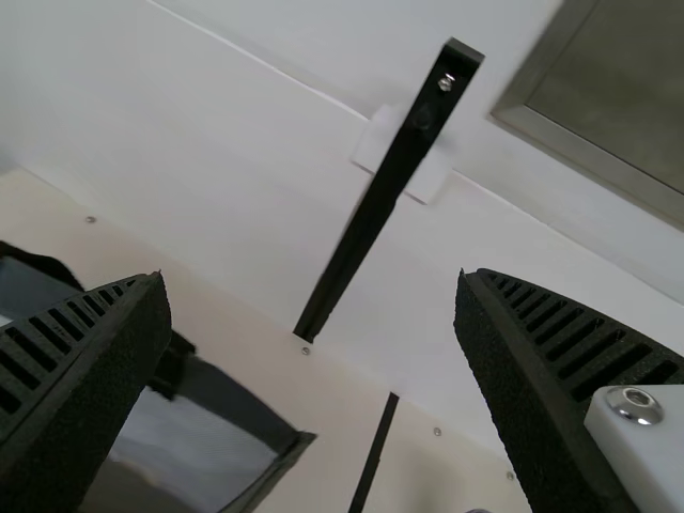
Query: What's the z-distance of the spot at pixel (428, 164) from the camera? (Unit: cm)
Result: The camera is 45.5 centimeters from the spot at pixel (428, 164).
Query: So is the spot at pixel (355, 381) further from the camera than 40 centimeters, would you say? (yes/no)
Result: yes
Query: Along the viewing direction, how far away is the spot at pixel (634, 70)? (Unit: cm)
Result: Looks like 47.6 centimeters.
Query: What depth does the camera see the spot at pixel (87, 187) at? (Unit: cm)
Result: Its depth is about 71.3 centimeters.
Query: Quick one: depth of the spot at pixel (517, 57)? (Unit: cm)
Result: Around 51.2 centimeters.
